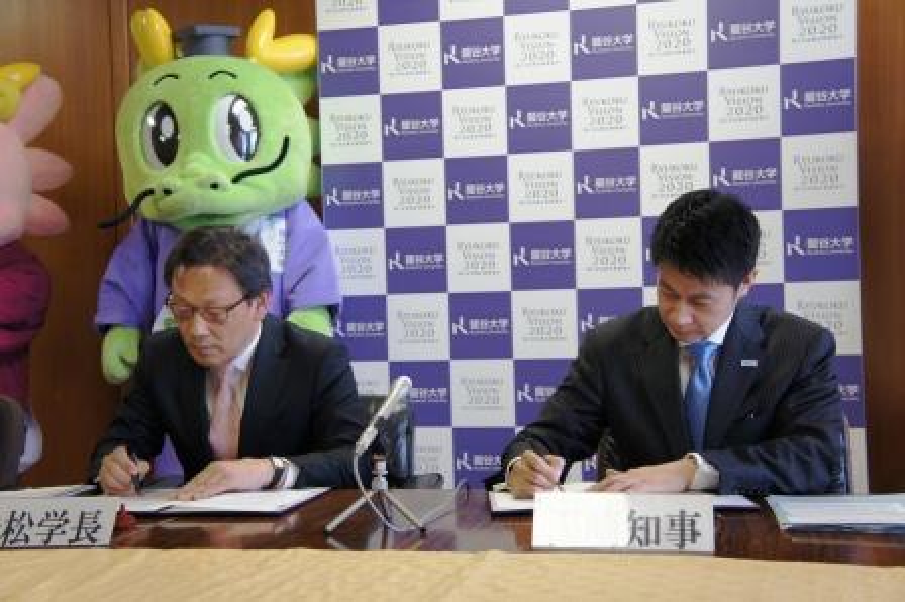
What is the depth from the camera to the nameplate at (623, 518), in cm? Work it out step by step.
Opposite edges: (532, 519), (715, 524)
Physical span parallel to the image plane ≈ 23.6 cm
Apparent span = √((715 - 532)² + (524 - 519)²) = 183 px
Focal length ≈ 1310 px
Depth = focal length × physical span / apparent span = 1310 × 23.6 / 183 = 168.9 cm
